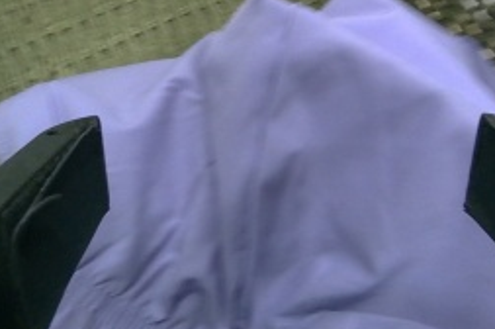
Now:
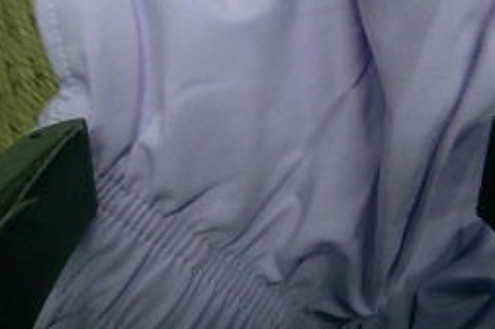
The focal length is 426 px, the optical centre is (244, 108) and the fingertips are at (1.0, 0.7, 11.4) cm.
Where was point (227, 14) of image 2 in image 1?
[120, 123]
